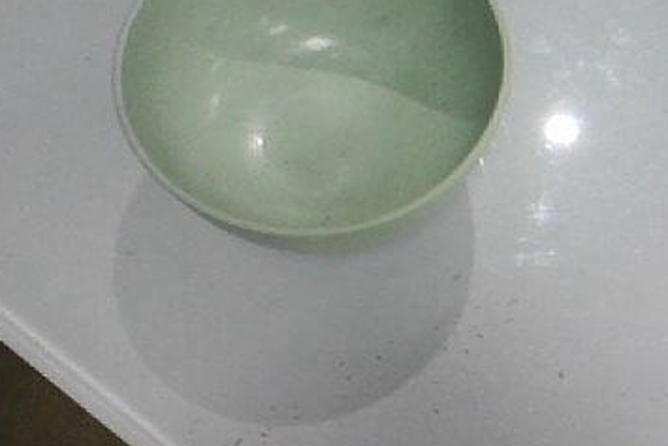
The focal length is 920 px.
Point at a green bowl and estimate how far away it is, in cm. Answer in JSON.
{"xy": [311, 63], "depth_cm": 37.2}
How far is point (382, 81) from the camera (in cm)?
36.4
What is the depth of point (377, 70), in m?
0.364
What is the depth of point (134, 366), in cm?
33.6
